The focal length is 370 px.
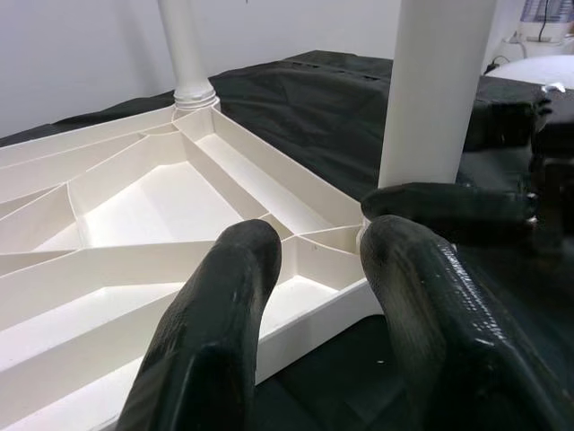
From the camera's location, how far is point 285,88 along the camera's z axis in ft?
1.60

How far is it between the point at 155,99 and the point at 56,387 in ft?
1.33

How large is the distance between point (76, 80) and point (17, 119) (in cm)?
8.3

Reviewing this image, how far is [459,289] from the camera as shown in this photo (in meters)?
0.06

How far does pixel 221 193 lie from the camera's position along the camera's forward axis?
28.5 centimetres

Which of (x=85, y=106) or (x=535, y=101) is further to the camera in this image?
(x=85, y=106)

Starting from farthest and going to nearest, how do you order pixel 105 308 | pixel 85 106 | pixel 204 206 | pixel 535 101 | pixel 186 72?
pixel 85 106 → pixel 186 72 → pixel 204 206 → pixel 105 308 → pixel 535 101

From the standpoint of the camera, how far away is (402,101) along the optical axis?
0.15m

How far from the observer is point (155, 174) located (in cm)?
31.8

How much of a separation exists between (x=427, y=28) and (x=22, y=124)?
483 millimetres

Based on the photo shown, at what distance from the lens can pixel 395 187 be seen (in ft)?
0.54

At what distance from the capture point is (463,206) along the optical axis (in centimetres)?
14.7

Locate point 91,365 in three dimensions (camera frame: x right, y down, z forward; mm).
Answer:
(-91, 68, 163)

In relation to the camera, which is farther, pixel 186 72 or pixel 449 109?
pixel 186 72

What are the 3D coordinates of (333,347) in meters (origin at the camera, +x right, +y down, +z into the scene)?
(0.020, 0.065, 0.180)

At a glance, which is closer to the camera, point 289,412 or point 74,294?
point 289,412

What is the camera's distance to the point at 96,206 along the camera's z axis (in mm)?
277

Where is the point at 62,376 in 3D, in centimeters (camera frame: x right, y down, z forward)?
(-10.0, 7.0, 15.7)

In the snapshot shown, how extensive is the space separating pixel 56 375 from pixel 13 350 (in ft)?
0.14

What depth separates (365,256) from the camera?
9.7cm

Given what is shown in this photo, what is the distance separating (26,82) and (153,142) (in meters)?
0.23

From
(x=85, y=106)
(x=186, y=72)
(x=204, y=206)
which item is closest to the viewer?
(x=204, y=206)
